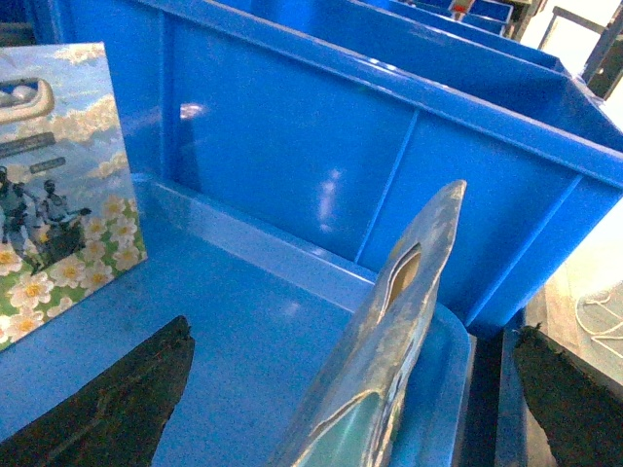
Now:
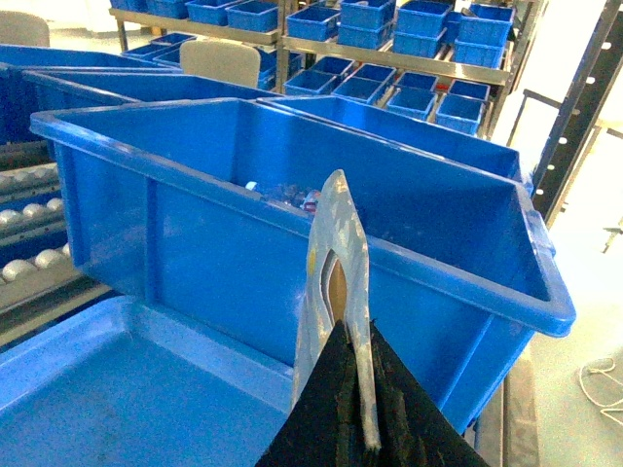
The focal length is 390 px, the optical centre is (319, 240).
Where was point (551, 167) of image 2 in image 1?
[600, 71]
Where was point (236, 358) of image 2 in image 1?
[265, 238]
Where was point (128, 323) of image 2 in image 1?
[143, 203]
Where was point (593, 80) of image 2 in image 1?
out of view
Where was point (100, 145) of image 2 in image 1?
out of view
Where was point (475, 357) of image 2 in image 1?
[547, 229]
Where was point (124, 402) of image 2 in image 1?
[145, 277]
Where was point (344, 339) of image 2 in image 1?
on the gripper
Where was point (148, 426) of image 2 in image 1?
[173, 301]
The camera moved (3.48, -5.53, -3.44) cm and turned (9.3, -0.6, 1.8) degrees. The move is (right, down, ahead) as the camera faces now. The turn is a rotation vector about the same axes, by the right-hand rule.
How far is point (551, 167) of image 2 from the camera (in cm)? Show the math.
In image 1: (600, 71)
Lens distortion: small
With the camera's turn undone = (600, 71) rotated by (-9.3, 0.6, -1.8) degrees = (586, 133)
Shift in x = 586 − 551 = 35 px
Pixels from centre = 586 − 319 = 267 px
Depth = (focal length × move right − pixels from centre × move ahead) / shift = (390 × 3.48 − 267 × (-3.44)) / 35 = (1357.2 − (-918.48)) / 35 = 2275.68 / 35 = 65.0 cm
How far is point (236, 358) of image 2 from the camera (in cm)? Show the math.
In image 1: (265, 238)
Lens distortion: small
With the camera's turn undone = (265, 238) rotated by (-9.3, 0.6, -1.8) degrees = (269, 303)
Shift in y = 303 − 358 = -55 px
Pixels from centre = 303 − 240 = 63 px
Depth = (focal length × move down − pixels from centre × move ahead) / shift = (390 × (-5.53) − 63 × (-3.44)) / (-55) = (-2156.7 − (-216.72)) / (-55) = -1939.98 / (-55) = 35.3 cm
